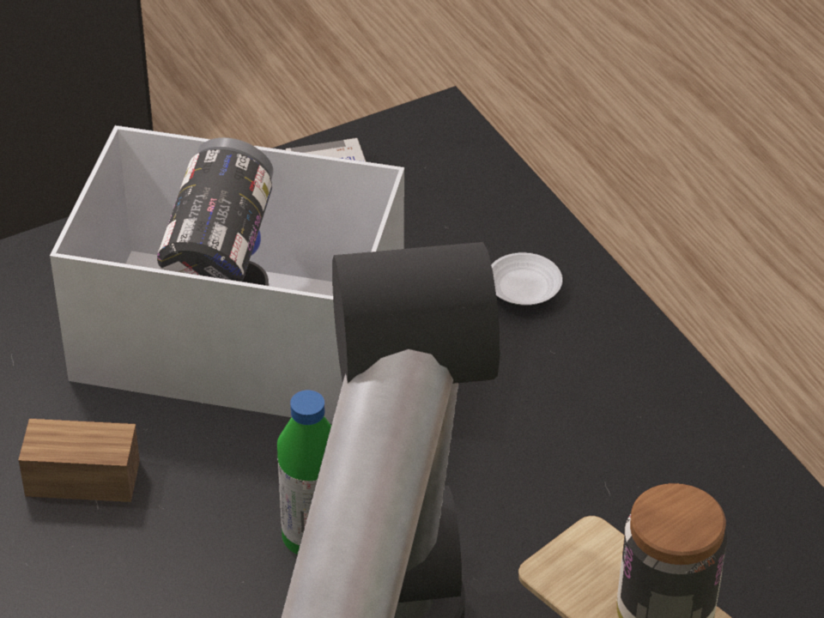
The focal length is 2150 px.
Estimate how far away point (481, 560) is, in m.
1.991
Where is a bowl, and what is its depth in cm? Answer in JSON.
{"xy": [525, 278], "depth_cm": 226.2}
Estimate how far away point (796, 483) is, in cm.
206.2
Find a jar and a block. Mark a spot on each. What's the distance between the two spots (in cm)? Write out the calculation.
Jar: pixel (672, 554), depth ≈ 159.7 cm
Block: pixel (79, 460), depth ≈ 200.8 cm
Offset in the image plane ≈ 50.6 cm
Depth offset = 200.8 - 159.7 = 41.1 cm
Straight-line distance = √(offset in the image plane² + depth offset²) = √(50.6² + 41.1²) = 65.2 cm
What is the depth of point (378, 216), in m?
2.180
